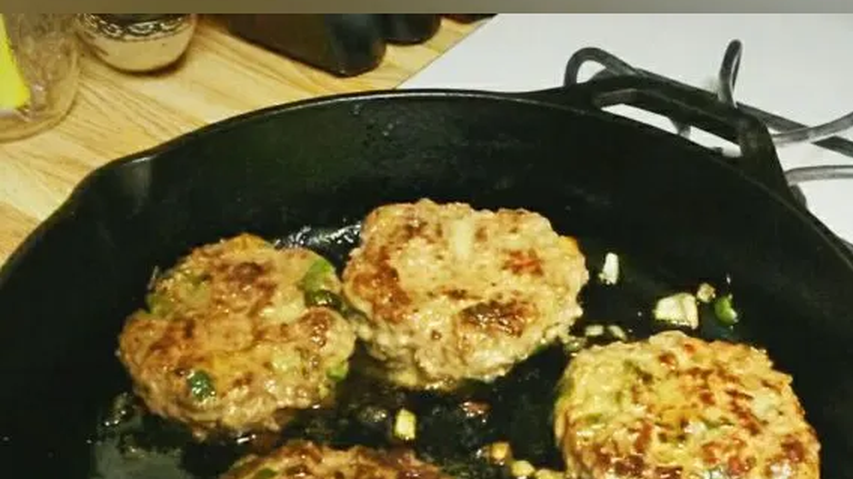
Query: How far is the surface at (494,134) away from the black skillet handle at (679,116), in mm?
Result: 71 mm
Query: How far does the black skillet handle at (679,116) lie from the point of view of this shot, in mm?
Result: 608 mm
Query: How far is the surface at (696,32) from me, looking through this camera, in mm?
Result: 762 mm
